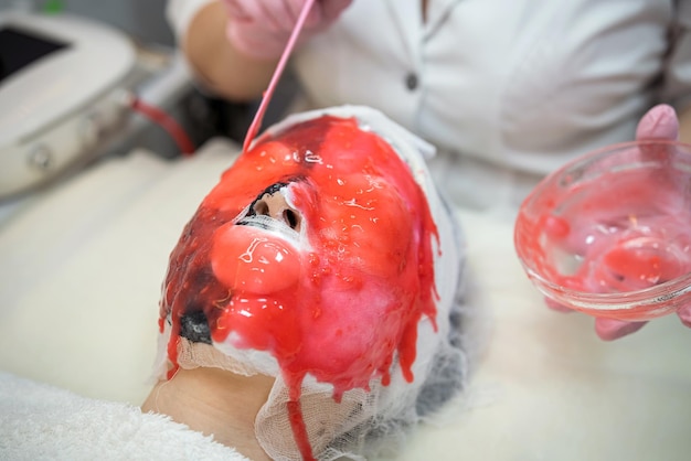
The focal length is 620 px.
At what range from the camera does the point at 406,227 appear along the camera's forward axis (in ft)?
1.66

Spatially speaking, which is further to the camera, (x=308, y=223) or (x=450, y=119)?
(x=450, y=119)

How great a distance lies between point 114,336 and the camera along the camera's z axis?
62 centimetres

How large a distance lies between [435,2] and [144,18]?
84cm

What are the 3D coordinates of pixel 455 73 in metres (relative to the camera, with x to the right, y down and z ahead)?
(0.13, -0.19, 0.73)

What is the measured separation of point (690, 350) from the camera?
1.90 ft

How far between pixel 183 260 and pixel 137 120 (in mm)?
620

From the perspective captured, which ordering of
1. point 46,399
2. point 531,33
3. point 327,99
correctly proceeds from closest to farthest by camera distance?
1. point 46,399
2. point 531,33
3. point 327,99

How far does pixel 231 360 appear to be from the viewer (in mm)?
433

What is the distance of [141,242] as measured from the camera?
710 millimetres

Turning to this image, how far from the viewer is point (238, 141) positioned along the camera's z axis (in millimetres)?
1028

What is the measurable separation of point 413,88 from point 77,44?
0.55 m

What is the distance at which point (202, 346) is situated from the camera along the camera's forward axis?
44 cm

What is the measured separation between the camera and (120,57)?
95 centimetres

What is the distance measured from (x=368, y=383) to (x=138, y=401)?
18 centimetres

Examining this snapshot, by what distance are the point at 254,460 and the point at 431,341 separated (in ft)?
0.58

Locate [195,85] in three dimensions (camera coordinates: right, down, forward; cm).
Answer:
(-27, -26, 111)

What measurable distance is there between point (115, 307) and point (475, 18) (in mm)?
501

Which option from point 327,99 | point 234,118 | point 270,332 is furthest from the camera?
point 234,118

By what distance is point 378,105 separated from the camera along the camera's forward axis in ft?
2.54

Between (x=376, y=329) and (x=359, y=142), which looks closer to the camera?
(x=376, y=329)

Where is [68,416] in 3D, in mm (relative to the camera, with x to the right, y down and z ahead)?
(-207, 139, 468)

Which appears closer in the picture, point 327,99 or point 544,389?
point 544,389
